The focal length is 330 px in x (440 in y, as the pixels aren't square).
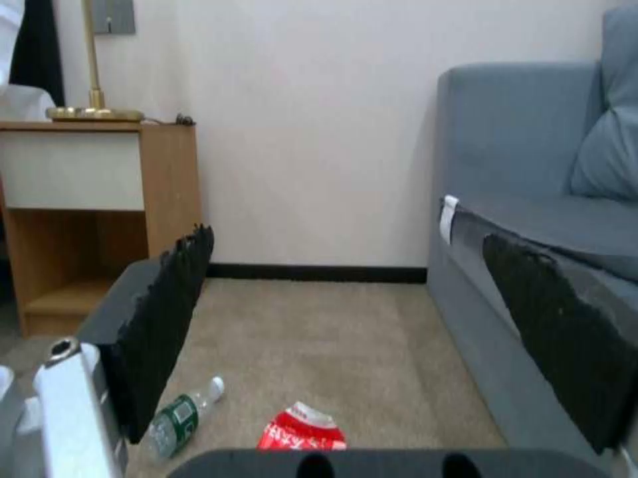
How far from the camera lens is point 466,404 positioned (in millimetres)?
707

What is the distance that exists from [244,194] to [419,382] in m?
0.78

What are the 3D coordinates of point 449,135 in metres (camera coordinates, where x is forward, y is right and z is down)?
(0.990, 0.398, -0.241)

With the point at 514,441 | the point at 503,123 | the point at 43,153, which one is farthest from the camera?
the point at 503,123

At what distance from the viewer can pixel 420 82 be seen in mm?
1113

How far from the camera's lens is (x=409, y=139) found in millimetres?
1147

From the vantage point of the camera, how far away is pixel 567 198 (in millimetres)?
865

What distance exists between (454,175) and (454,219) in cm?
22.8

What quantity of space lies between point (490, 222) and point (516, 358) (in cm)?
20.0

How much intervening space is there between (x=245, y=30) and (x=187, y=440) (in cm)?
97.6

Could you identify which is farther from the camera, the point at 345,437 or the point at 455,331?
the point at 455,331

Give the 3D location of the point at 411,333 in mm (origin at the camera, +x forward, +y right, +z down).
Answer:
(949, 268, 207)

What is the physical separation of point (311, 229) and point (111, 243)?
28.59 inches

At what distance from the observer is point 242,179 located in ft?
3.92

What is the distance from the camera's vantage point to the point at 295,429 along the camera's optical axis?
0.59 m

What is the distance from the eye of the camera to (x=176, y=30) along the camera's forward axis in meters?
1.12

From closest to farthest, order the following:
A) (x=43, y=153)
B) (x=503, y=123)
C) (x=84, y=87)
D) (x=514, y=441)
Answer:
1. (x=514, y=441)
2. (x=43, y=153)
3. (x=503, y=123)
4. (x=84, y=87)

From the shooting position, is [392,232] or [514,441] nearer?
[514,441]

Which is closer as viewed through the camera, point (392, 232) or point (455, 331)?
point (455, 331)

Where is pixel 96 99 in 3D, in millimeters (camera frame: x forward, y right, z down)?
(908, -635, -298)

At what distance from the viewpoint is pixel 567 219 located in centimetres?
59.2

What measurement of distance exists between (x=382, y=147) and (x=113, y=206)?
84.5 cm

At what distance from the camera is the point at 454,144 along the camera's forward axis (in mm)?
989
